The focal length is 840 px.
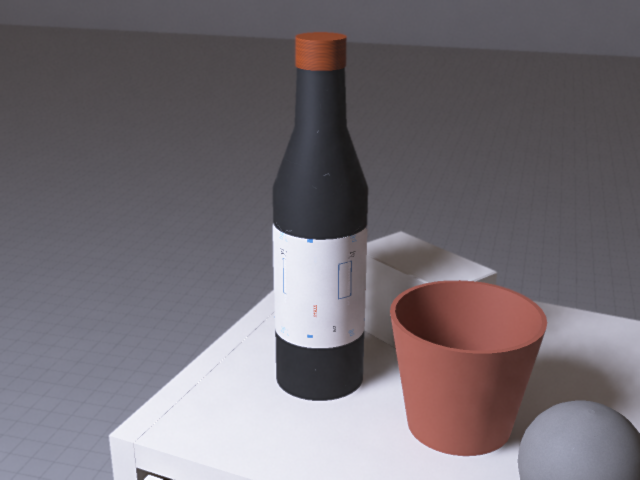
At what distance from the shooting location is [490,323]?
1.763 ft

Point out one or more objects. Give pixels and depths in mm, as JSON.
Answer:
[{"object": "cup", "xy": [464, 382], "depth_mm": 469}]

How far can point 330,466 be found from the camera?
491 millimetres

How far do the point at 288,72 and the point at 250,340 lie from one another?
7.911 ft

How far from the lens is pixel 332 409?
0.544 m

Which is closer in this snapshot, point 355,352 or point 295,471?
point 295,471

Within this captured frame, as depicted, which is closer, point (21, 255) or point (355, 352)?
point (355, 352)

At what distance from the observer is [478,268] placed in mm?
592

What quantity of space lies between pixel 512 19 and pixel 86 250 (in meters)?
2.321

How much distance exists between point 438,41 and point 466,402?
3.099m

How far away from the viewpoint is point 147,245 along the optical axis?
1.536 metres

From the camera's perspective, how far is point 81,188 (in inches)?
71.66

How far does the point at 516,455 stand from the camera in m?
0.501

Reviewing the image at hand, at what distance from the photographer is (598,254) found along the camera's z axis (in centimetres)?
150.6

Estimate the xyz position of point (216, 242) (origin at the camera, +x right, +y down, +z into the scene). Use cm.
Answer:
(-19.1, 0.5, 155.0)

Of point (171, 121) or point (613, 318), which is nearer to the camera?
point (613, 318)

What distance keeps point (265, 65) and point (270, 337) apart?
253.1 centimetres

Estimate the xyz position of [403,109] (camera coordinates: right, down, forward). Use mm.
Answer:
(245, -383, 2468)
